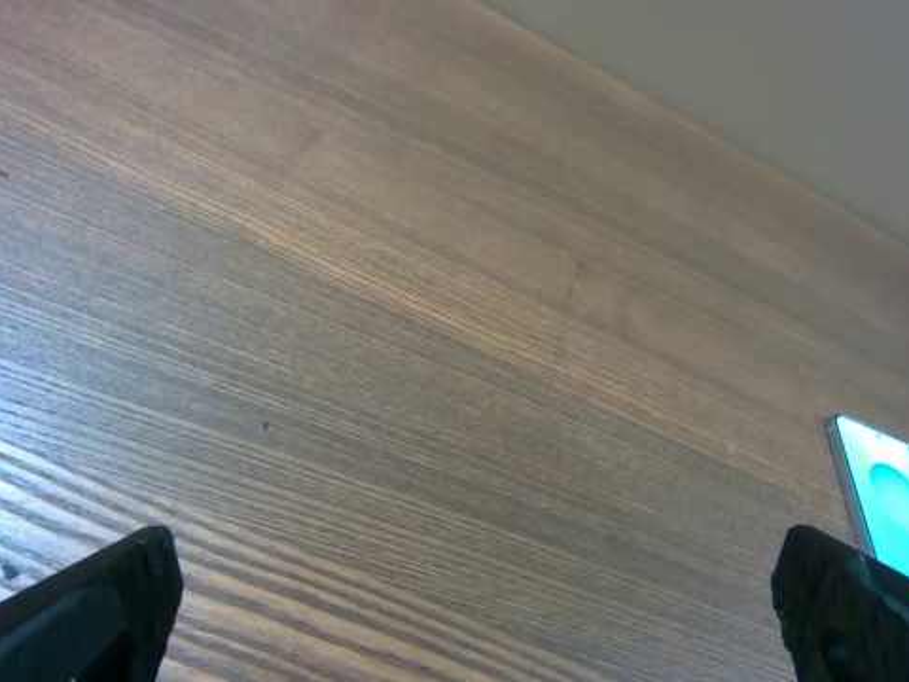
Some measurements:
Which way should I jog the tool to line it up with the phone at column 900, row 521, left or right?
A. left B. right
B
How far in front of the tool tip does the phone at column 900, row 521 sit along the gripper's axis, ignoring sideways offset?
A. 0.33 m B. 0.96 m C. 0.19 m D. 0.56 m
C
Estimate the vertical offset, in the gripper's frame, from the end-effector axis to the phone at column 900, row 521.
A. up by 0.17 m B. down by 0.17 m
B
